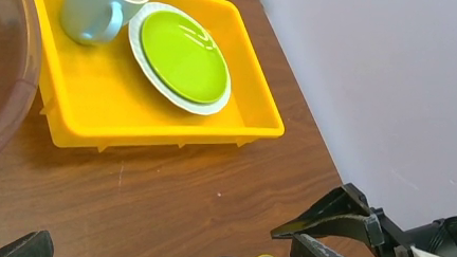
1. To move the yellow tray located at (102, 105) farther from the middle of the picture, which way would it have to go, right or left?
Left
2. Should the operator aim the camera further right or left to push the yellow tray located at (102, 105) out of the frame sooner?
Right
